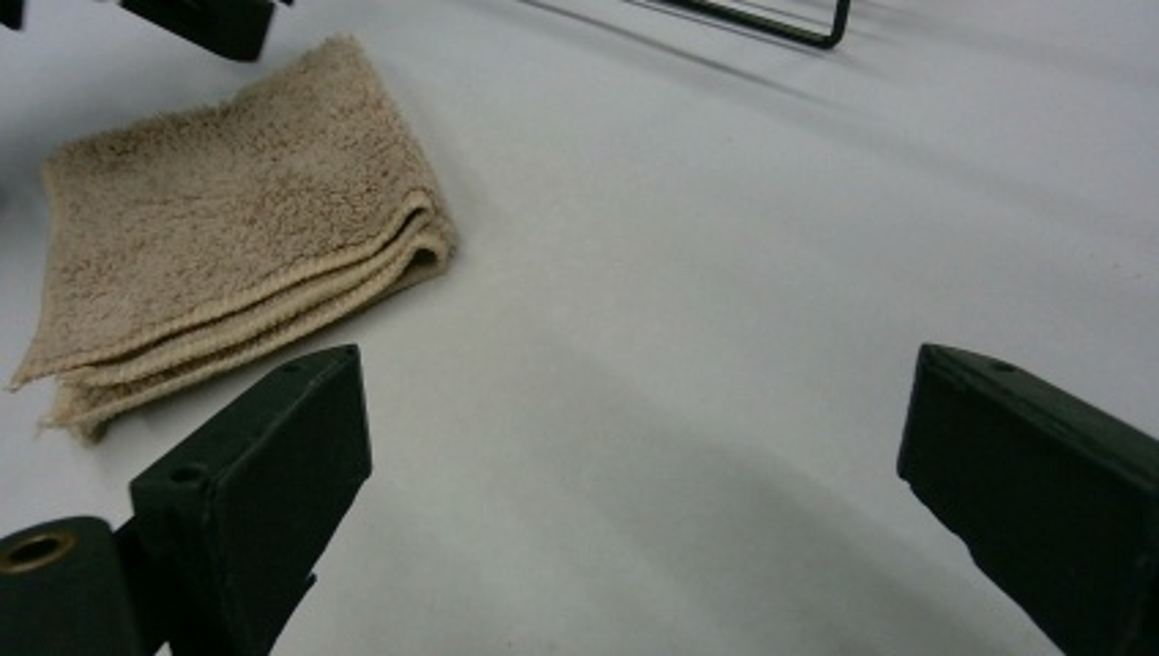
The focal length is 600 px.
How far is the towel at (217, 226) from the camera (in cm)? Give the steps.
Real span ≈ 12.6 cm
Edge pixels: (42, 310), (409, 134)
Apparent span = √((409 - 42)² + (310 - 134)²) = 407 px
Depth = focal length · real span / apparent span = 600 · 12.6 / 407 = 18.6 cm
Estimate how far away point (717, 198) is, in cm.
18.3
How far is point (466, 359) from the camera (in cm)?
16.6
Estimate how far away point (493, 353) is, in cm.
16.6
